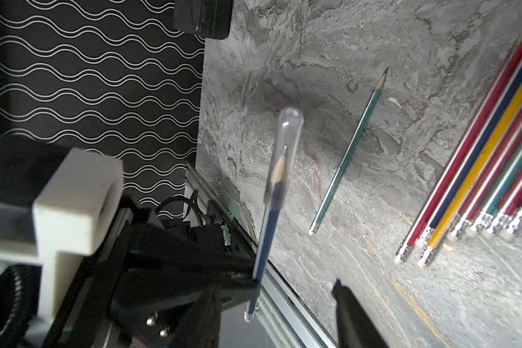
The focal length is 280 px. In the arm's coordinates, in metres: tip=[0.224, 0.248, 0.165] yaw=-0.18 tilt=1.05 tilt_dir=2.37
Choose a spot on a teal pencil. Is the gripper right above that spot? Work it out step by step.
Teal pencil: at (347, 156)
Spot straight below the gripper: (475, 236)
Gap right in the image: about -0.110 m
Gap up in the image: about 0.050 m
Image right, in the arm's axes = (cos(yaw), sin(yaw)) = (cos(-0.18), sin(-0.18)) = (0.984, -0.179)
Image up, in the arm's axes = (-sin(yaw), cos(yaw)) = (0.179, 0.984)
Move = gap right * image right + gap up * image up = -0.110 * (0.984, -0.179) + 0.050 * (0.179, 0.984) = (-0.099, 0.069) m
Goal = tip + move = (0.224, 0.248) + (-0.099, 0.069) = (0.125, 0.317) m
Length of the move = sqrt((-0.099)^2 + 0.069^2) = 0.121 m
Lined up (within 0.02 m)? 0.121 >= 0.02, so no
